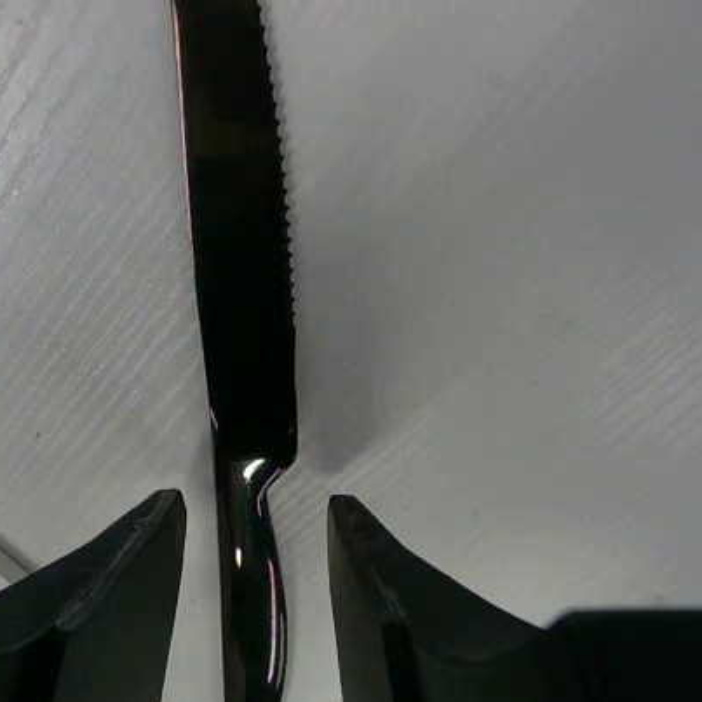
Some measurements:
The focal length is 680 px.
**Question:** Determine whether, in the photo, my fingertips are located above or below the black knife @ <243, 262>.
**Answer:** below

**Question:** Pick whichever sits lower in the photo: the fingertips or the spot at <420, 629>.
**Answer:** the spot at <420, 629>

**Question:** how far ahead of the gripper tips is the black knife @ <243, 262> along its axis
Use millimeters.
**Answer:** roughly 26 mm

